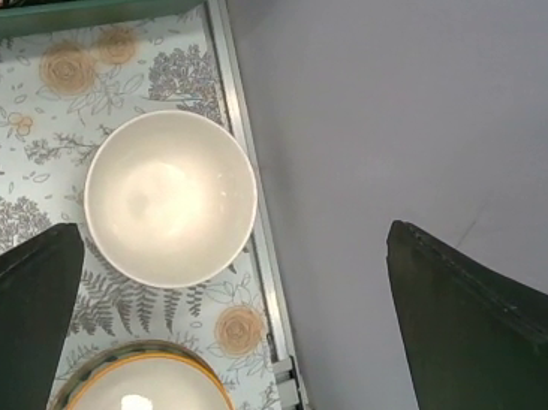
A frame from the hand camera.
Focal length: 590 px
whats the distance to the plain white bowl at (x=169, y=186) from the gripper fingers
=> That's about 30.0 centimeters.
